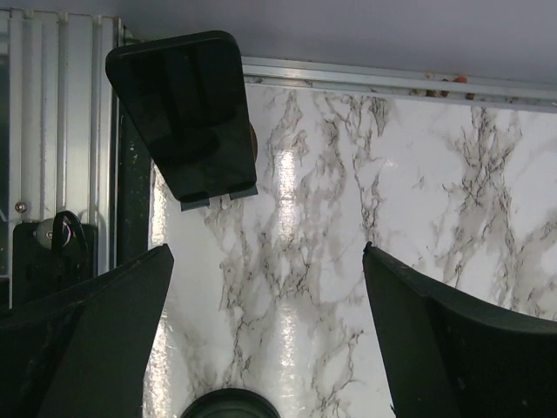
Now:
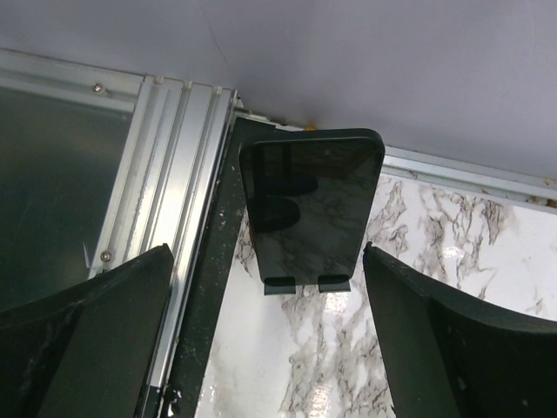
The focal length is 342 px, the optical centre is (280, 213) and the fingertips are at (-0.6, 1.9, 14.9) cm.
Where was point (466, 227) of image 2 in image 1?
[357, 124]
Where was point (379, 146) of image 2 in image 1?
[235, 47]
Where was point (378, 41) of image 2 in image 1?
out of view
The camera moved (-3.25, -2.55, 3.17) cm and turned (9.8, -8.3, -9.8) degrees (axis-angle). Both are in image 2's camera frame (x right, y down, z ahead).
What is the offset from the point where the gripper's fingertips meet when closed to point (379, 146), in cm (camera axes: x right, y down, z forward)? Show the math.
Match in image 1: (235, 47)
Lens distortion: small
Corrected for the turn = (235, 47) rotated by (-9.8, 8.3, 9.8) degrees = (308, 114)
Shift in x = 308 - 379 = -71 px
Pixels from centre = 308 - 280 = 28 px
Depth = (focal length * move right - pixels from centre * move ahead) / shift = (342 * (-3.25) - 28 * 3.17) / (-71) = (-1111.5 - 88.76) / (-71) = -1200.26 / (-71) = 16.9 cm
Right of the camera = (x - centre x) * depth / focal length = (379 - 280) * 16.9 / 342 = 4.9 cm
Down from the camera = (y - centre y) * depth / focal length = (146 - 213) * 16.9 / 342 = -3.3 cm
Offset = (right, down, depth) - fingertips = (4.9, -3.3, 16.9) - (-0.6, 1.9, 14.9) = (5.5, -5.2, 2.0) cm
Between the fingers? no
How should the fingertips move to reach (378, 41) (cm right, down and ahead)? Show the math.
Match in image 1: out of view, so can't triangulate
Depth by eye ≈ 20.8 cm
Right of the camera = (x - centre x) * depth / focal length = (378 - 280) * 20.8 / 342 = 6.0 cm
Down from the camera = (y - centre y) * depth / focal length = (41 - 213) * 20.8 / 342 = -10.5 cm
Offset = (right, down, depth) - fingertips = (6.0, -10.5, 20.8) - (-0.6, 1.9, 14.9) = (6.6, -12.4, 5.9) cm
Between the fingers? no
